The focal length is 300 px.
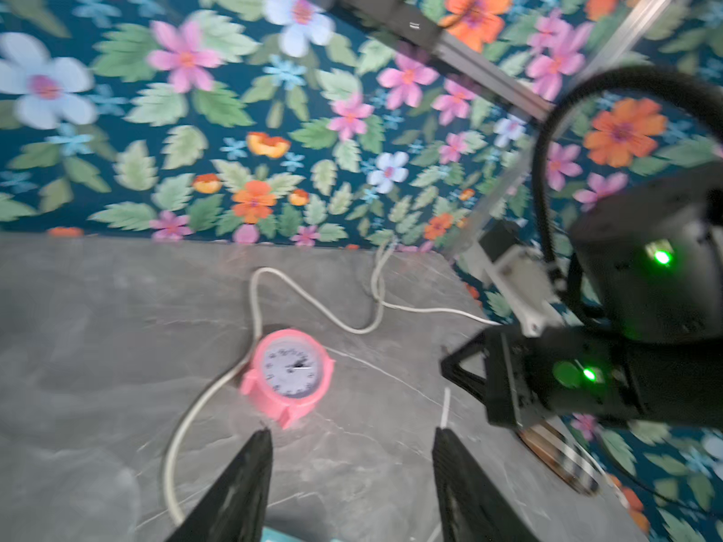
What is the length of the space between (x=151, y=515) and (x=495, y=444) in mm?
486

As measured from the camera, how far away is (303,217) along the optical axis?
0.579 metres

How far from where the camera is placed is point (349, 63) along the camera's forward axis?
0.430m

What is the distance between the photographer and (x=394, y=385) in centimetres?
49.3

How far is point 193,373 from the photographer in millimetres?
367

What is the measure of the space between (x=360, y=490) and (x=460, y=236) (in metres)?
0.643

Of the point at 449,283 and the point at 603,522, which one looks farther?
the point at 449,283

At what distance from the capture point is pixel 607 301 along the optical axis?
0.153 m

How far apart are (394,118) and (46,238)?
52.5 cm

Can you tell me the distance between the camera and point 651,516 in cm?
57.1

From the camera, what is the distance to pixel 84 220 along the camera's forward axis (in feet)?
1.405

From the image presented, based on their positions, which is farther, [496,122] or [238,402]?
[496,122]

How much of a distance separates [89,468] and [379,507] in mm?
303

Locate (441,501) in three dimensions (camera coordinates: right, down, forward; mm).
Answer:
(24, 64, 89)

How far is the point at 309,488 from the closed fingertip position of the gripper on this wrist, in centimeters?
31.5

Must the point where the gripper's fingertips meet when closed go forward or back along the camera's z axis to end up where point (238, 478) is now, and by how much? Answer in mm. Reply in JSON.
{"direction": "back", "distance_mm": 23}

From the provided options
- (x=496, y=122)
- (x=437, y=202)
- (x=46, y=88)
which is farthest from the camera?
(x=437, y=202)

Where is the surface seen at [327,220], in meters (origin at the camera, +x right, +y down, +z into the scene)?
(-0.069, -0.095, 0.611)

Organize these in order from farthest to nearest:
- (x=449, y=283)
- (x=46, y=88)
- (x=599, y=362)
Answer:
1. (x=449, y=283)
2. (x=46, y=88)
3. (x=599, y=362)

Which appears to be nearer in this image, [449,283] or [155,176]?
[155,176]

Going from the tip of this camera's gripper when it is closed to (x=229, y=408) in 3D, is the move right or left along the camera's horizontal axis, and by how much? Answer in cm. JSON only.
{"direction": "left", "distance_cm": 15.7}

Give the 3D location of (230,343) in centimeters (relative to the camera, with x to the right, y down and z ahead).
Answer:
(-18.0, 9.4, 41.3)

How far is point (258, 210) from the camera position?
530 millimetres

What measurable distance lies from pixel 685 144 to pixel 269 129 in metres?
0.728

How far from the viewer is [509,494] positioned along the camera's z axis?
461mm

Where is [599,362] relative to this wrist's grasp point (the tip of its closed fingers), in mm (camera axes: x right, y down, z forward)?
(142, 0, 86)

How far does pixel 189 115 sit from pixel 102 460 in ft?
1.240
